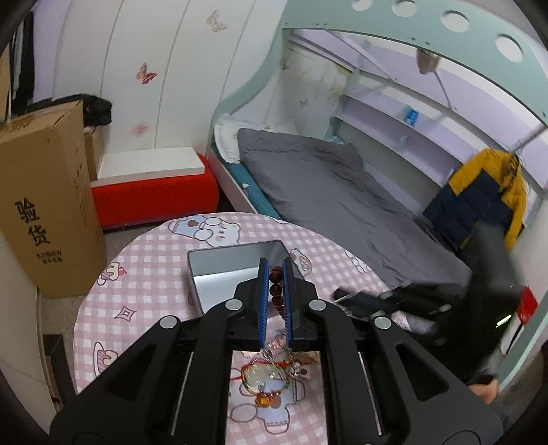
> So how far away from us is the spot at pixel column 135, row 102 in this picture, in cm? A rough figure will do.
Approx. 91 centimetres.
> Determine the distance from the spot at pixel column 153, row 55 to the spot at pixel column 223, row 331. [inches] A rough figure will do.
Approx. 52 inches.
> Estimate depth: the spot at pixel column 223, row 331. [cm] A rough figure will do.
Approx. 6 centimetres.
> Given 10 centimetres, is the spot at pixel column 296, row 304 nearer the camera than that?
Yes.
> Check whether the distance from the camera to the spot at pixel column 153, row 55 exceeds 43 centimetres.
Yes.
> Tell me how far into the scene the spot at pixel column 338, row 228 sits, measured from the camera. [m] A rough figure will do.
Approx. 0.89 metres.
